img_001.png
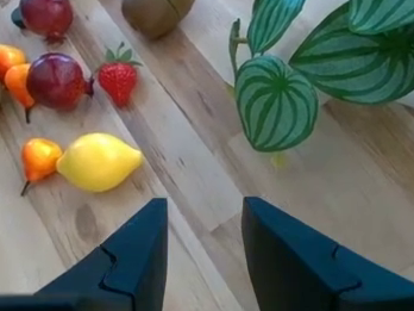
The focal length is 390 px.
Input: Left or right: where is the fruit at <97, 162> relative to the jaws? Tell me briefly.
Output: Going by the photo, left.
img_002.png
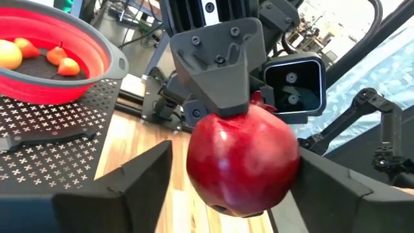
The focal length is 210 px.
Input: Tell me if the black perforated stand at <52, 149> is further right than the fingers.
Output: no
